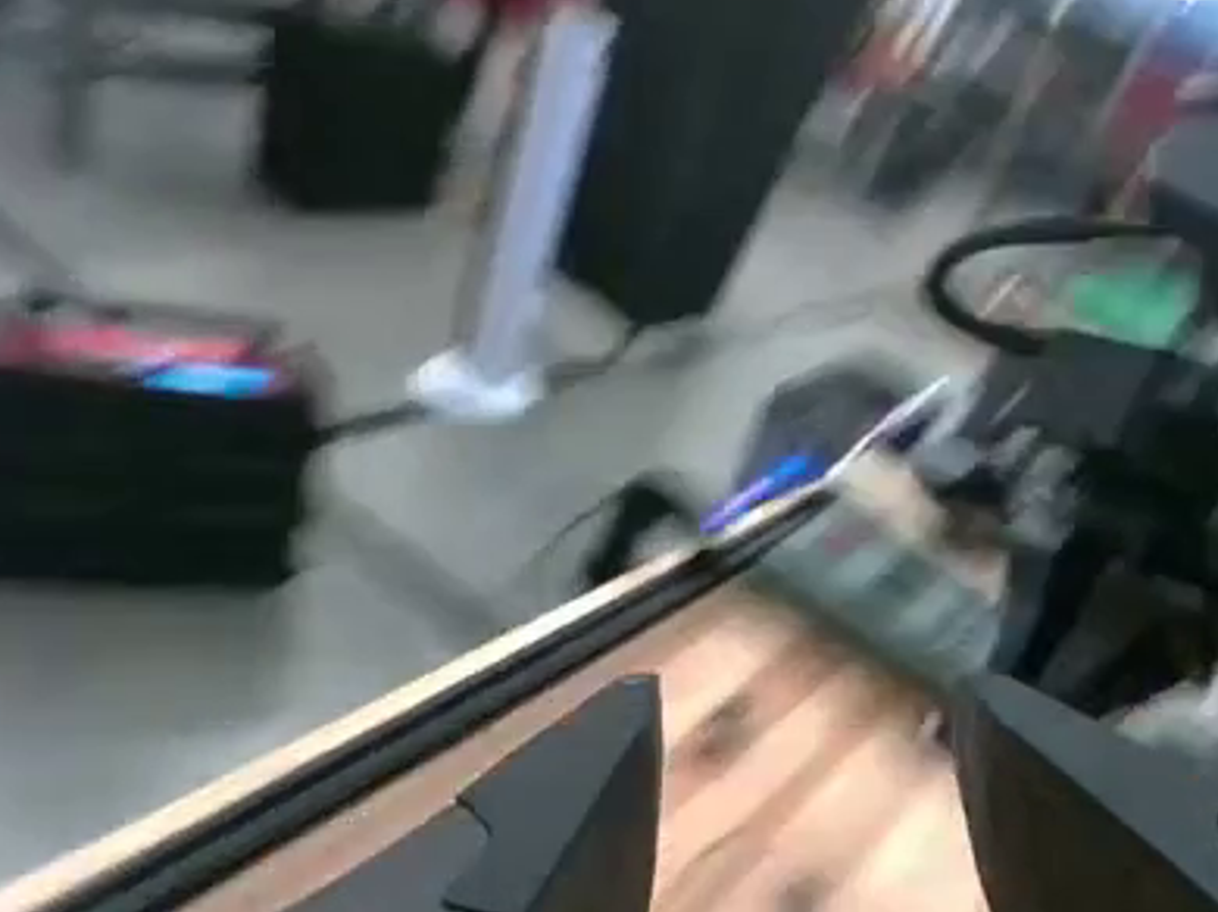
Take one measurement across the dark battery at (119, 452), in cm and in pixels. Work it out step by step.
Real size: about 44.5 cm
Opposite edges: (113, 582), (128, 304)
Size in the image = sqrt((128 - 113)^2 + (582 - 304)^2) = 278 px
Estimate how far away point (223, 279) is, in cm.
266.8
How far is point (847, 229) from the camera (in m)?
5.42
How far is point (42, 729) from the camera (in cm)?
140.4
